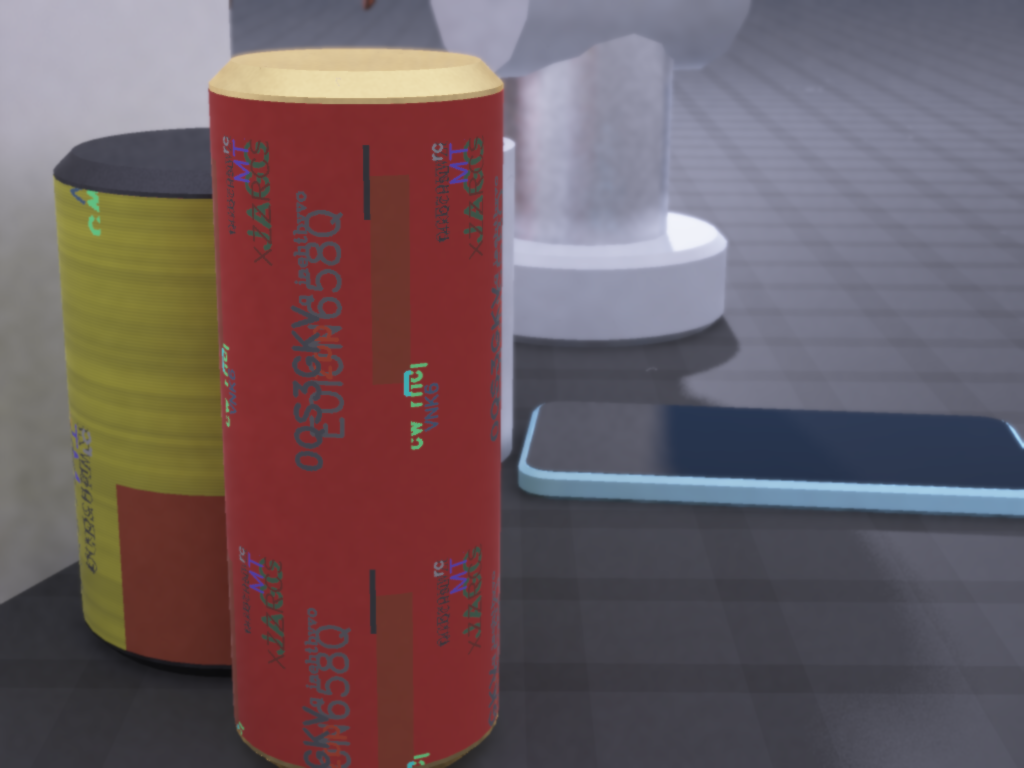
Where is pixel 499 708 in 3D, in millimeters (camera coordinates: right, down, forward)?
(-3, 68, 344)

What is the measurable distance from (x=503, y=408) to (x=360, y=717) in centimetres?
19.6

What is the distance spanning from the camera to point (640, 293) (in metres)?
0.618

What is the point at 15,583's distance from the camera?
0.397m

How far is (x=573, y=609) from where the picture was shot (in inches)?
15.46

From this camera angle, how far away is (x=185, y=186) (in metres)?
0.324

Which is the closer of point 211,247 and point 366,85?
point 366,85

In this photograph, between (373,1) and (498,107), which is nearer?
(498,107)

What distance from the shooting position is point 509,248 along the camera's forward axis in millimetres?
482

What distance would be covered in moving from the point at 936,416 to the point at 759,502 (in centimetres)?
9.0

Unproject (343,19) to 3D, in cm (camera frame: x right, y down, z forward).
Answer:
(-23.8, -51.5, 233.3)

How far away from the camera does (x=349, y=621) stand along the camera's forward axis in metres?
0.300

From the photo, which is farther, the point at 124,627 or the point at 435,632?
the point at 124,627

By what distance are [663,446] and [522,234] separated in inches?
7.09

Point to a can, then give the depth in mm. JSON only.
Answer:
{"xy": [360, 400], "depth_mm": 288}

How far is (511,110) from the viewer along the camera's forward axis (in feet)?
2.089

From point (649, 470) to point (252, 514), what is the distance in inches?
7.24

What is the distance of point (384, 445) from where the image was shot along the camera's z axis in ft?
0.955
